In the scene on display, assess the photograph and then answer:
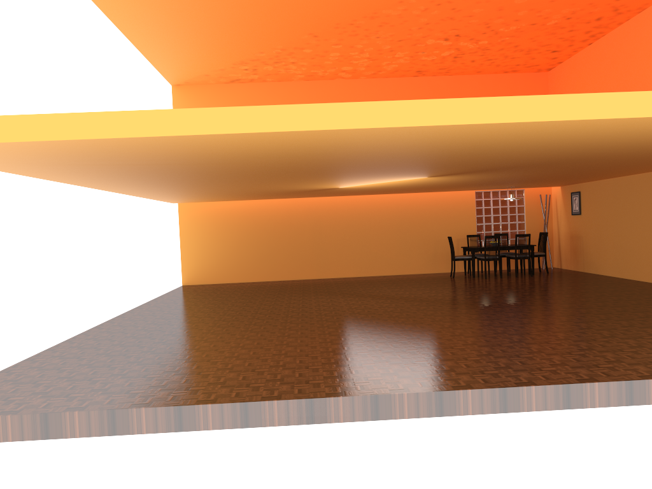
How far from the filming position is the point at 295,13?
8.15m

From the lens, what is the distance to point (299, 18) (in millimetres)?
8357

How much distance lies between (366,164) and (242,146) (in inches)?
76.1

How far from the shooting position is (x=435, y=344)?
508cm

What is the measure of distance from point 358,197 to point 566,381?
28.0ft

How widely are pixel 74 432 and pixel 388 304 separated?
4.82 meters

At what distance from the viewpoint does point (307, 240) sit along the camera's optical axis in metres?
12.0

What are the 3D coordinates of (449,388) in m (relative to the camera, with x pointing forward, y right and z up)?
(3.71, 0.81, -0.95)

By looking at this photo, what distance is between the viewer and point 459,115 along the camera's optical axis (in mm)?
3613

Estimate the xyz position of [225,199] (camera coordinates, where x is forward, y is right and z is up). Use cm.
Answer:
(1090, -194, 87)

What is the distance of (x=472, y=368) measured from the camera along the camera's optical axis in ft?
13.8

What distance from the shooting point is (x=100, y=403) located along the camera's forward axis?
3.72 m

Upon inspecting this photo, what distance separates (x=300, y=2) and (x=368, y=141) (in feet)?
14.7

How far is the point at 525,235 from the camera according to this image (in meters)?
10.5

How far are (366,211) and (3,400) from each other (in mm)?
8873

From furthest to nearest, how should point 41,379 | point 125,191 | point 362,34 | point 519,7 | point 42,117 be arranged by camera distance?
point 362,34 → point 519,7 → point 125,191 → point 41,379 → point 42,117

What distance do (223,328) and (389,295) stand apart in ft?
10.3

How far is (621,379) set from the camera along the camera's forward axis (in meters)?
3.74

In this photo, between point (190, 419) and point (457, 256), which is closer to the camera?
point (190, 419)

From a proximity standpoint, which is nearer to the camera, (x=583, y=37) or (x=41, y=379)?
(x=41, y=379)

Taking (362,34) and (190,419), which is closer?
(190,419)

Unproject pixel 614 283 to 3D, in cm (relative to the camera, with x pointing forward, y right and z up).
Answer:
(898, 458, -61)

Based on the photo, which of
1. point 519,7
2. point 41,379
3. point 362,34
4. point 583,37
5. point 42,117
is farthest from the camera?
point 583,37
